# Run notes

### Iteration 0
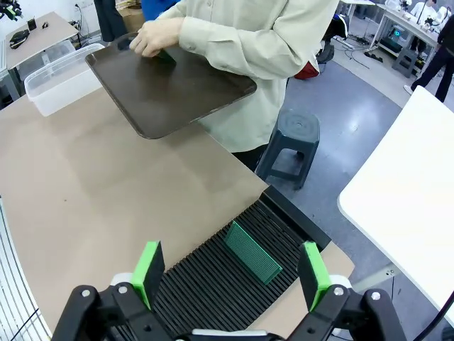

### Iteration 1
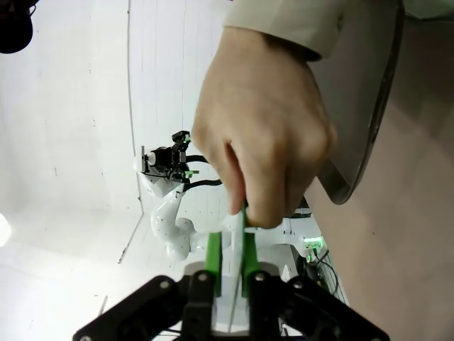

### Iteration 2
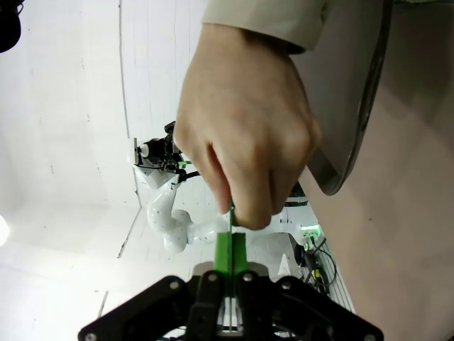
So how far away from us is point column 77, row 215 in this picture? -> 3.613 metres
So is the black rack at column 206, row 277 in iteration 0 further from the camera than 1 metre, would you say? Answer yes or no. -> no
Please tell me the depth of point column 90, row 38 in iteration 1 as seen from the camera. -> 2.596 metres
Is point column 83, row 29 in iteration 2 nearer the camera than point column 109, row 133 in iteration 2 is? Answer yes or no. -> yes
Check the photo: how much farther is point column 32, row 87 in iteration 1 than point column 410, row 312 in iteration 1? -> 2.528 metres
